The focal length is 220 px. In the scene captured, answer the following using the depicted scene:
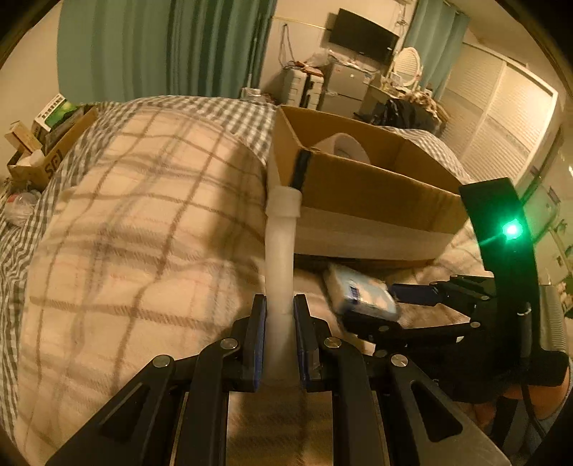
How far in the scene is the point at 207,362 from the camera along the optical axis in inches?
2.59

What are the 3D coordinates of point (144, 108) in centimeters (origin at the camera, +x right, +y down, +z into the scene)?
(-19.0, -19.3, 22.5)

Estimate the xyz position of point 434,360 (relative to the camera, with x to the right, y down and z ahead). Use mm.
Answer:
(84, 62, 84)

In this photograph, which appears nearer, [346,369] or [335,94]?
[346,369]

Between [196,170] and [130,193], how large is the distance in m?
0.075

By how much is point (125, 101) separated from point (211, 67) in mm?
1109

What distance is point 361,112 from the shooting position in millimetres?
1741

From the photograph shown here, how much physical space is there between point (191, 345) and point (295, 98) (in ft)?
6.475

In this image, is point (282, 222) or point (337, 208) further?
point (337, 208)

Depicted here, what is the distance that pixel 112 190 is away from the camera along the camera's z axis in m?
0.151

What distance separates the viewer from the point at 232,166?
0.809ft

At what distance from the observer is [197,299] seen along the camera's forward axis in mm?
118

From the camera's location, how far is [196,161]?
0.216m

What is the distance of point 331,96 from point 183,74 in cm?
143.6

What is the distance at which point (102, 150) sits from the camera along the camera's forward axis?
18.0 cm

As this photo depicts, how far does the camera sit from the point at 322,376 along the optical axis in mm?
66

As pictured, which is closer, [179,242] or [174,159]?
[179,242]

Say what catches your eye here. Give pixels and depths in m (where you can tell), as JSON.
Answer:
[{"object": "green light", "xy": [511, 229]}, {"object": "white roll", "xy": [346, 145], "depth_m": 0.222}, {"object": "cardboard box", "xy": [376, 186], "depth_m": 0.144}, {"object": "grey checked sheet", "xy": [247, 111], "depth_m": 0.351}, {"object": "wall screen", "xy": [362, 36]}]
